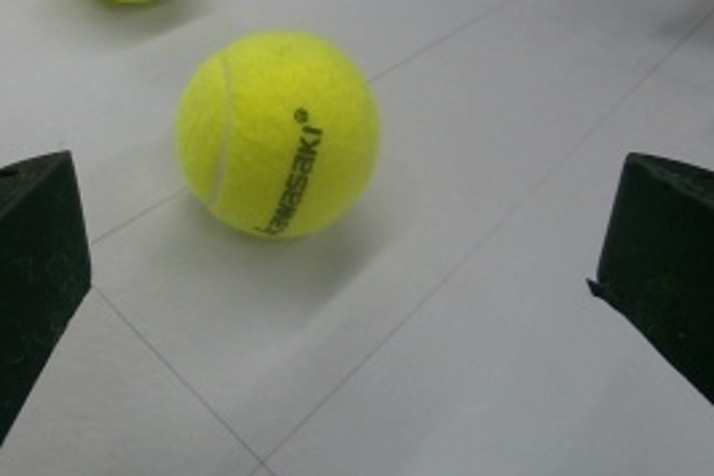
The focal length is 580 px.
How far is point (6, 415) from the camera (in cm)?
7.4
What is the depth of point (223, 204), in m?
0.176
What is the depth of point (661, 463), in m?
0.159
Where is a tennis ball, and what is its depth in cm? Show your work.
Position in the image: (276, 113)
Edges: (278, 33), (278, 236)
Apparent size = 236 − 33 = 203 px
Physical size ≈ 6.1 cm
Depth = focal length × physical size ÷ apparent size = 580 × 6.1 ÷ 203 = 17.4 cm
